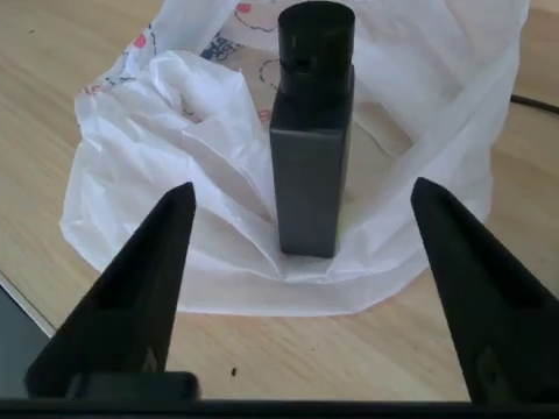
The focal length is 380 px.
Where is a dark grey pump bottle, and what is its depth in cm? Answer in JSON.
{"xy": [312, 137], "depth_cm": 15.0}
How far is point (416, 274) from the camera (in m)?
0.23
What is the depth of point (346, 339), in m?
0.22
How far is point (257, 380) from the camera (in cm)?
20.9
